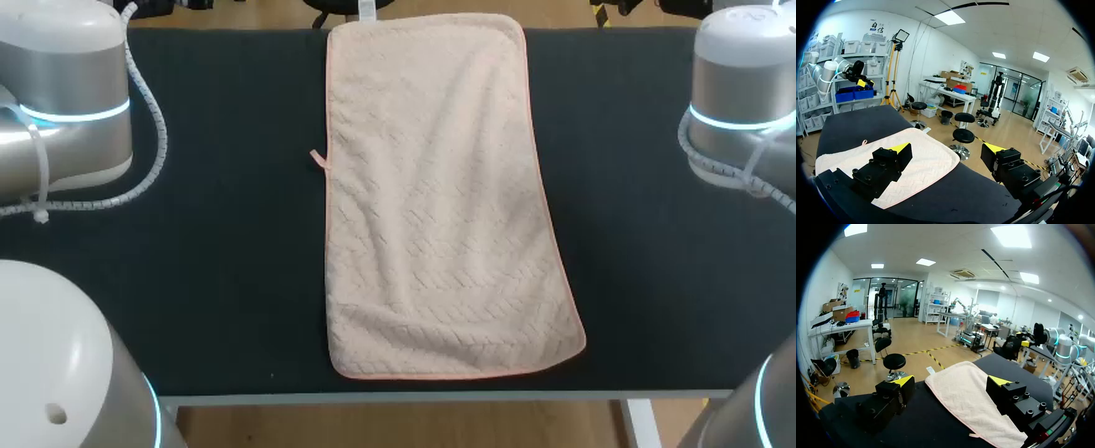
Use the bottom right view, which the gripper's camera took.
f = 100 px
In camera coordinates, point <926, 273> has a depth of 3124 mm.
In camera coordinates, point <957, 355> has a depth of 2130 mm.
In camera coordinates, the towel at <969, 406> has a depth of 319 mm.
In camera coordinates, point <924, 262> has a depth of 2095 mm.
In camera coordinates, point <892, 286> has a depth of 3211 mm.
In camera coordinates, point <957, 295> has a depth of 3978 mm.
